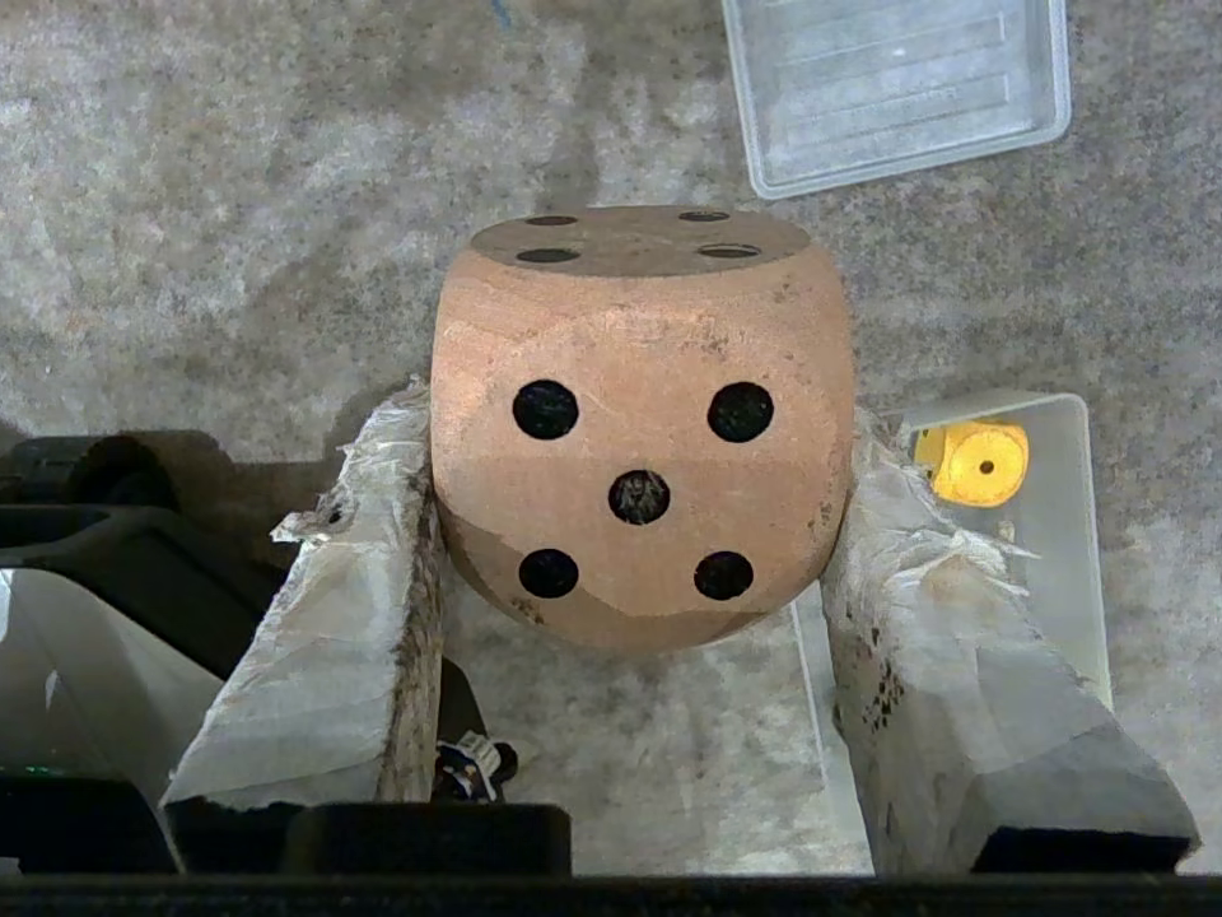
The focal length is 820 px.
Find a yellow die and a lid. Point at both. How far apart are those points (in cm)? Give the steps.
Yellow die: at (971, 464), depth ≈ 48.0 cm
Lid: at (892, 83), depth ≈ 47.8 cm
Difference in the image plane ≈ 23.0 cm
Depth difference = 48.0 − 47.8 = 0.2 cm
Distance = √(difference in the image plane² + depth difference²) = √(23.0² + 0.2²) = 23.0 cm
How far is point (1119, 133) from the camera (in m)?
0.479
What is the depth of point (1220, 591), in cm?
54.4
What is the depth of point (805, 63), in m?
0.480
